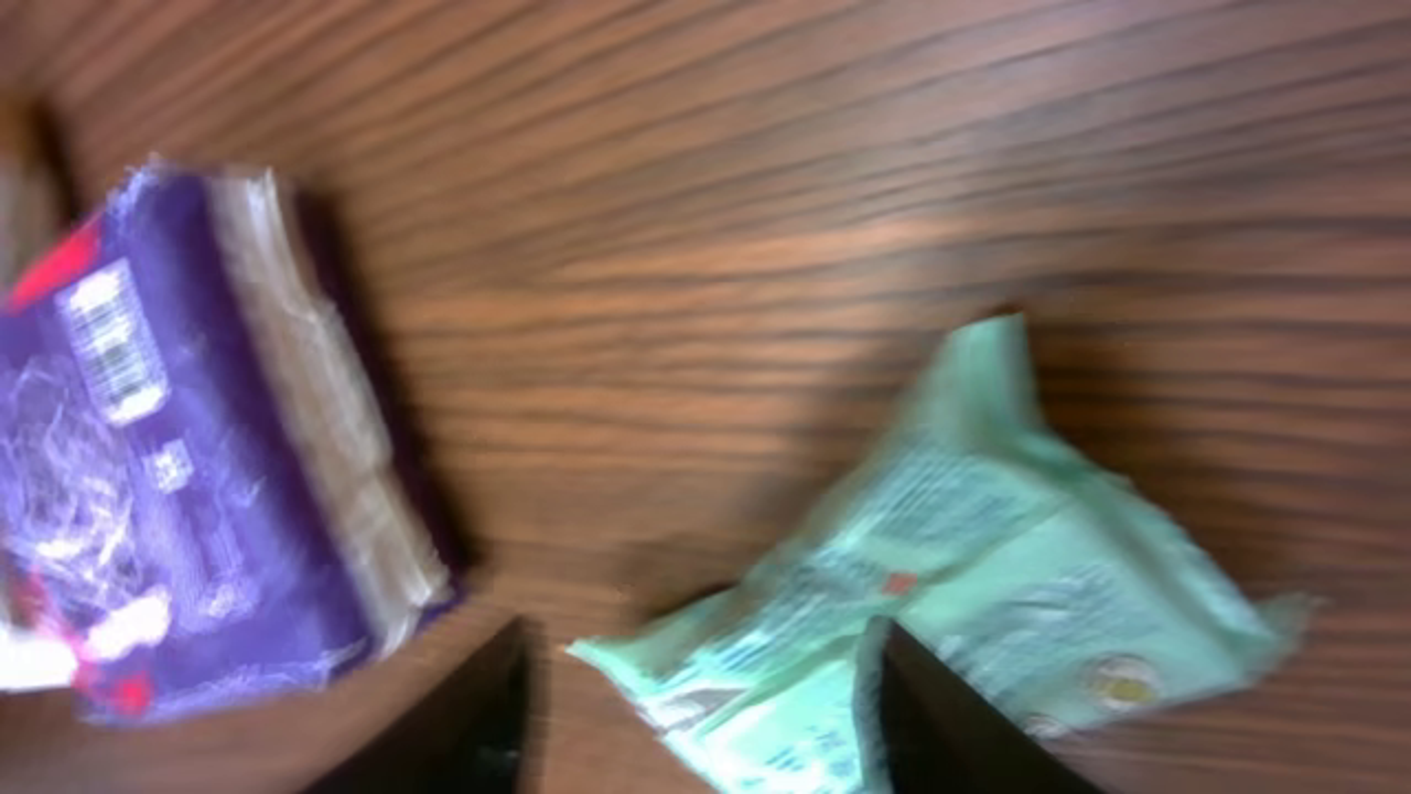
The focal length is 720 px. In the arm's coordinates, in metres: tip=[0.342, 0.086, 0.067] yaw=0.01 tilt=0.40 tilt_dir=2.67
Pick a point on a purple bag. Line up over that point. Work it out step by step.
Purple bag: pixel (223, 559)
Spot straight below the gripper: (818, 468)
Error right in the picture ≈ -0.132 m
Error up in the picture ≈ -0.025 m
Picture right, in the arm's axes = (cos(yaw), sin(yaw)) = (cos(0.01), sin(0.01)) = (1.000, 0.010)
Picture up, in the arm's axes = (-sin(yaw), cos(yaw)) = (-0.010, 1.000)
Move = error right × picture right + error up × picture up = -0.132 × (1.000, 0.010) + (-0.025) × (-0.010, 1.000) = (-0.132, -0.026) m
Target = tip + move = (0.342, 0.086) + (-0.132, -0.026) = (0.210, 0.060) m
Distance to move = √((-0.132)² + (-0.026)²) = 0.135 m
Lined up before the move (within 0.02 m)? 0.135 ≥ 0.02, so no
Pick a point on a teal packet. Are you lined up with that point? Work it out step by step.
Teal packet: pixel (977, 539)
Spot straight below the gripper: (818, 468)
Error right in the picture ≈ 0.035 m
Error up in the picture ≈ 0.001 m
Picture right, in the arm's axes = (cos(yaw), sin(yaw)) = (cos(0.01), sin(0.01)) = (1.000, 0.010)
Picture up, in the arm's axes = (-sin(yaw), cos(yaw)) = (-0.010, 1.000)
Move = error right × picture right + error up × picture up = 0.035 × (1.000, 0.010) + 0.001 × (-0.010, 1.000) = (0.035, 0.001) m
Target = tip + move = (0.342, 0.086) + (0.035, 0.001) = (0.377, 0.087) m
Distance to move = √(0.035² + 0.001²) = 0.035 m
Lined up (within 0.02 m)? 0.035 ≥ 0.02, so no
